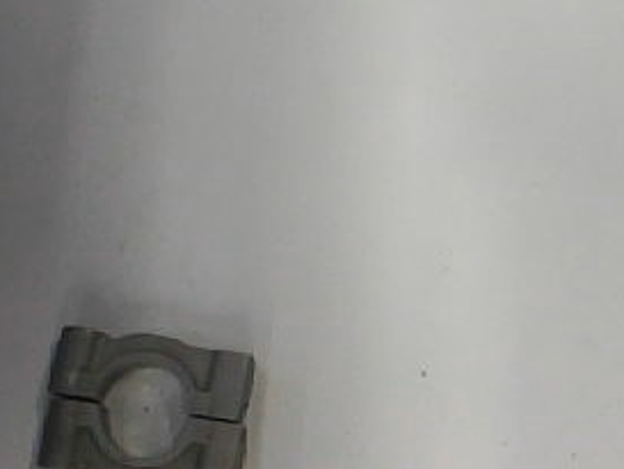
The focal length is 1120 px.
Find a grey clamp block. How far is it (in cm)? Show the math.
Pixel: (92, 360)
Endpoints: (50, 396), (240, 424)
Apparent size = √((240 − 50)² + (424 − 396)²) = 192 px
True size ≈ 5.1 cm
Distance from the camera = focal length × true size ÷ apparent size = 1120 × 5.1 ÷ 192 = 29.8 cm
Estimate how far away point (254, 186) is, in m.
0.325
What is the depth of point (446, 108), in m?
0.332
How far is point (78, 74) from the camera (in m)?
0.330
